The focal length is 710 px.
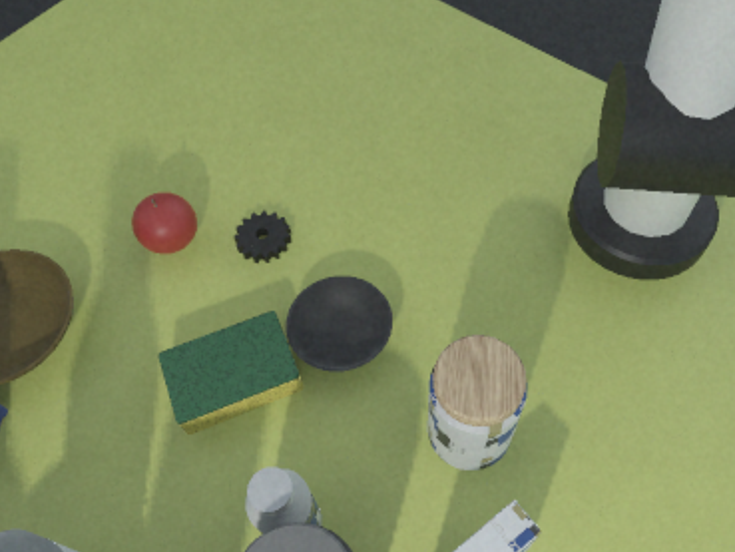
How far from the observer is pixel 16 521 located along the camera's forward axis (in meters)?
0.595

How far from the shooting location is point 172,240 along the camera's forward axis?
0.681 meters

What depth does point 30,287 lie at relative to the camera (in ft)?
2.292

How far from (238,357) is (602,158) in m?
0.361

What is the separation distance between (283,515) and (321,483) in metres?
0.101

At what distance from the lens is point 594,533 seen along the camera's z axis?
55.7 centimetres

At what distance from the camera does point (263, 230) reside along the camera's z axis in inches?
28.14

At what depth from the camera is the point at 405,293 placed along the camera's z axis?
0.678 m

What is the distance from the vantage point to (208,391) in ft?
1.980

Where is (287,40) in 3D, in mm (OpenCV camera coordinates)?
(-94, -282, 863)

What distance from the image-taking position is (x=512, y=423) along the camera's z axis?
1.668 ft

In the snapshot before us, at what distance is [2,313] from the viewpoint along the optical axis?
27.14 inches

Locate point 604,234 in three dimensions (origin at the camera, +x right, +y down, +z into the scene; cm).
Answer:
(22.3, -3.9, 65.7)

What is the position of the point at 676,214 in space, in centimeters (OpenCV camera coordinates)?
(27.7, -5.5, 62.3)
